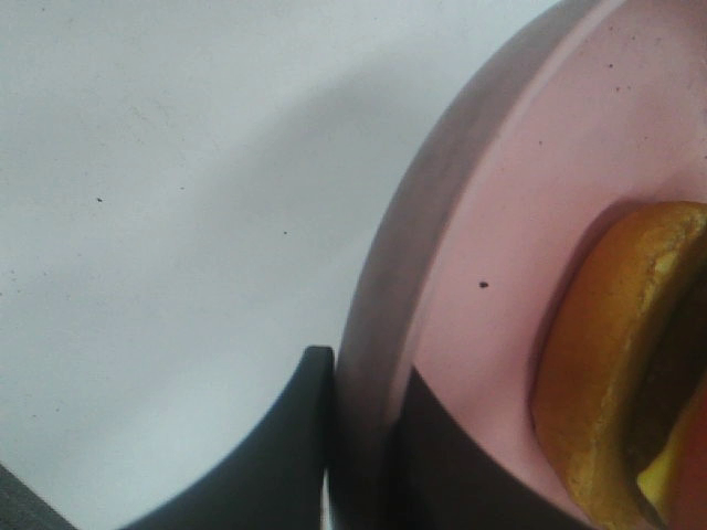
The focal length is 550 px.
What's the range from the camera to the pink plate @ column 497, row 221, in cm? About 12.5 cm from the camera.
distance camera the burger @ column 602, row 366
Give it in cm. The depth is 13.8 cm.
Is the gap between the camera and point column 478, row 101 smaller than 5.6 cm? No.
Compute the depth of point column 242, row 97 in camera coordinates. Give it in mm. Looks like 242 mm.
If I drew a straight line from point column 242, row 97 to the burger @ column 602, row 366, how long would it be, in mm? Best guess: 179 mm.
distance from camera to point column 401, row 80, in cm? The depth is 29.7 cm.
